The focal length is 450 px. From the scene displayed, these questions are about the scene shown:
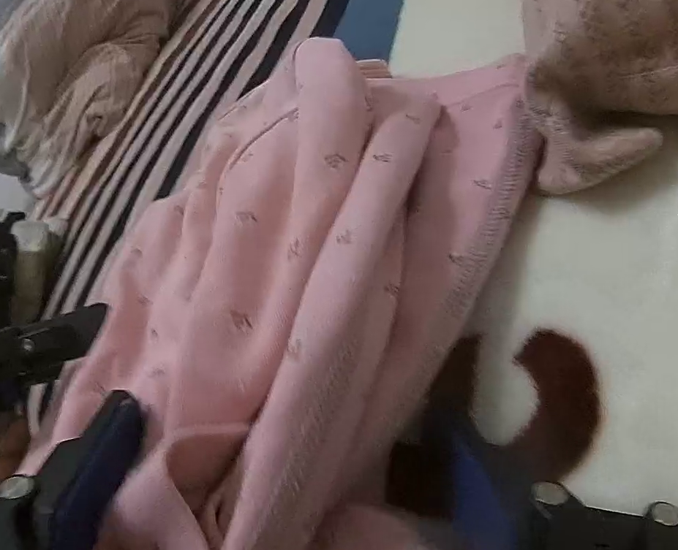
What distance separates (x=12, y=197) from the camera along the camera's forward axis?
1.982 meters

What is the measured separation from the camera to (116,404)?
9.7 centimetres

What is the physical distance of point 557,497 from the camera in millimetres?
71

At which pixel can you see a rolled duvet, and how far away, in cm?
[68, 54], 68.1 cm

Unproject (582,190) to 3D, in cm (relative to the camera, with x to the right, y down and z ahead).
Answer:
(6.9, -2.3, 11.2)

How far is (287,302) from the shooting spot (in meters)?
0.107

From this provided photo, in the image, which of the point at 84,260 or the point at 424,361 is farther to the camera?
the point at 84,260

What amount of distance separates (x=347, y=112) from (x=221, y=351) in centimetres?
7.5

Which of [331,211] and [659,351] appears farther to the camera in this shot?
[331,211]

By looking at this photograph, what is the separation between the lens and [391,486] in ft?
0.352

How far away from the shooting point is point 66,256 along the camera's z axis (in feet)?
1.527

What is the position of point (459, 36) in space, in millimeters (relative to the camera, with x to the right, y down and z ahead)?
(62, -114, 191)

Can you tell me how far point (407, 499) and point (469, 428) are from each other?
27 mm

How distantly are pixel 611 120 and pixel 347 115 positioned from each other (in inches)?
3.09

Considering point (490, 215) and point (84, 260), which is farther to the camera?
point (84, 260)

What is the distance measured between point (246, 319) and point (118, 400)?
39 mm

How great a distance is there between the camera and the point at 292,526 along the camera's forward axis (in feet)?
0.270

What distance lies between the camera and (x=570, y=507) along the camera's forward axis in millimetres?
68
